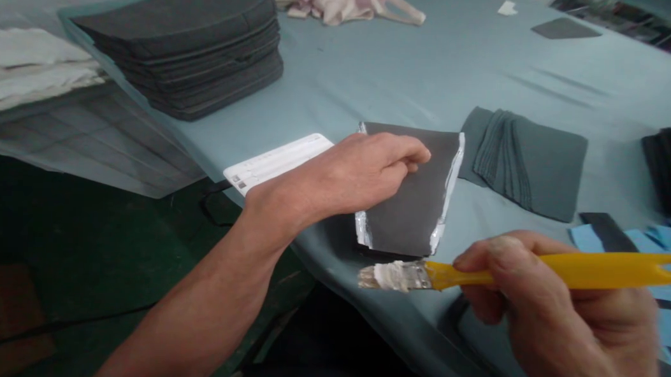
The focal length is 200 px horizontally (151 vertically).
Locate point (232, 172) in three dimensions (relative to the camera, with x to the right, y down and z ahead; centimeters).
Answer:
(-12.3, -2.4, 24.4)

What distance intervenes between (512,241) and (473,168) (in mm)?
257

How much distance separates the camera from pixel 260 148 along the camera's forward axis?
0.31m

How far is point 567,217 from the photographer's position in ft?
0.91

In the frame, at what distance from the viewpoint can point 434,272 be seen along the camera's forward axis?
0.13 m

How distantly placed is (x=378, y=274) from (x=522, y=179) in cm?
29.7

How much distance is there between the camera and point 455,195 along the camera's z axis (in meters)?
0.28

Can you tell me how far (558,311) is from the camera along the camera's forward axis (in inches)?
3.15

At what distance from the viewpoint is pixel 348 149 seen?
0.14 m

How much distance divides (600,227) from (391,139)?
1.209 feet

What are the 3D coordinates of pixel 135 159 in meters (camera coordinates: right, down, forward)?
(-0.744, -0.142, 0.767)

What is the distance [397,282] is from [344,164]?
0.12 m

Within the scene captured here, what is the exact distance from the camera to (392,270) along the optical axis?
0.14 m

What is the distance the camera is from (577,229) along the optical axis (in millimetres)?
267

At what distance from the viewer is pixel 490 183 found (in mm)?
294

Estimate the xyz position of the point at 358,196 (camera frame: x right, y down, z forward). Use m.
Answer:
(0.015, 0.007, 0.130)

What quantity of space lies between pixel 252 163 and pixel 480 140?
0.37 metres
